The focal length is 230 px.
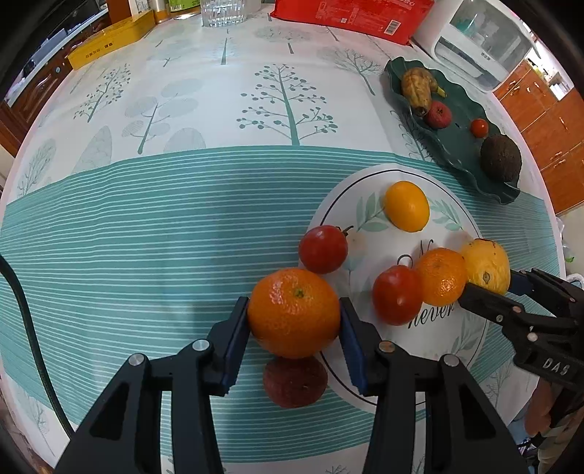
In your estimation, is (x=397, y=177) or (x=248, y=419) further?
(x=397, y=177)

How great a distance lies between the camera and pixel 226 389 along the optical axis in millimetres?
65

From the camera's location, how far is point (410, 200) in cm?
13.1

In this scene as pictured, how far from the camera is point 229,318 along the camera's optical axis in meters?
0.10

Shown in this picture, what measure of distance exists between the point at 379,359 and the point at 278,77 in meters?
0.24

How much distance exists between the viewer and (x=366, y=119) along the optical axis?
0.589 ft

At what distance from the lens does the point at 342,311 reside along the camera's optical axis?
103 mm

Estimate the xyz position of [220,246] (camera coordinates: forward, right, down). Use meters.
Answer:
(0.133, -0.043, 0.000)

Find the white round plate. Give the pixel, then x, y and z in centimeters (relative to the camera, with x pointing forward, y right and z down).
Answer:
(449, 350), at (13.6, 13.0, 8.5)

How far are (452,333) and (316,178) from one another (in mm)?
167

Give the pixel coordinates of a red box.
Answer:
[350,13]

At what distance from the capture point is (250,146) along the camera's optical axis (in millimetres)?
154

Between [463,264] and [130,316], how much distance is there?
0.23 m

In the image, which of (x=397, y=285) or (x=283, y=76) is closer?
(x=397, y=285)

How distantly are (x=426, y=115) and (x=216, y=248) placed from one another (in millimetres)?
244

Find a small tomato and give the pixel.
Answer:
(478, 127)

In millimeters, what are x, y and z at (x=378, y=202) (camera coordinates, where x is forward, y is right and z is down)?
(157, 66, -33)

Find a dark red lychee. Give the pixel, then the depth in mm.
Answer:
(295, 381), 95 mm

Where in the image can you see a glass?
(222, 13)

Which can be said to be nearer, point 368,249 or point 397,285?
point 397,285

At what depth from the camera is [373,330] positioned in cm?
8.6

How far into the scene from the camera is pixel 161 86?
0.16m

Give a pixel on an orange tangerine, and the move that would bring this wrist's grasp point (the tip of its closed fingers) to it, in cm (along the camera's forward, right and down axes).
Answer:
(294, 312), offset (-3.9, 0.2, -0.7)
